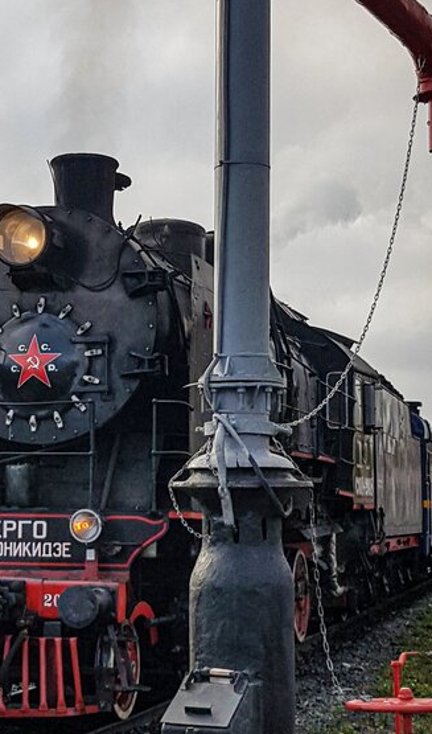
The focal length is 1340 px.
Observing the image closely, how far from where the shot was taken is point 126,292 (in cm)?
961

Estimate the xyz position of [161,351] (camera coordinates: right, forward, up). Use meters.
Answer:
(-0.39, 9.57, 0.11)

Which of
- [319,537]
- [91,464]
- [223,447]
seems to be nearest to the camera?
[223,447]

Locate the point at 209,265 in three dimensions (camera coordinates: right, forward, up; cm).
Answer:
(-5, 1079, 82)

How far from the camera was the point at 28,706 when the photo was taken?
855cm

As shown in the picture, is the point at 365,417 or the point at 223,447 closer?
the point at 223,447

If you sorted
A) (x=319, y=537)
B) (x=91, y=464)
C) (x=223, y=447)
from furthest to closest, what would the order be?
(x=319, y=537) > (x=91, y=464) > (x=223, y=447)

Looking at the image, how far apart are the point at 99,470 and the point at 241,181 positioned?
518 cm

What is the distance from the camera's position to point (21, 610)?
345 inches

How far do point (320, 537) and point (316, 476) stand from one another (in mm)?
595

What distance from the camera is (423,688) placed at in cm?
1115

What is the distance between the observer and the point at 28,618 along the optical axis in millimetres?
8749

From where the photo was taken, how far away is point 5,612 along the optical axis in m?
8.68

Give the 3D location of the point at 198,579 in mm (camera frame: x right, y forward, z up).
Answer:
(-64, 4831, -755)

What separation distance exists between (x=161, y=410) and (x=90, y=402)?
1.69 ft

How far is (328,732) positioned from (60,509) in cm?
242

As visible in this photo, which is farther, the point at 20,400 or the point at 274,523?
the point at 20,400

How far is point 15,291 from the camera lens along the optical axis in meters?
10.0

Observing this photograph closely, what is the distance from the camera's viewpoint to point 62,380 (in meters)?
9.72

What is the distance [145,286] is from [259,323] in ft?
15.1

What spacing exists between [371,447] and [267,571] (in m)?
11.9

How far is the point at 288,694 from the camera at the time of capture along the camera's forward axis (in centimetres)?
476

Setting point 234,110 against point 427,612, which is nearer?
point 234,110
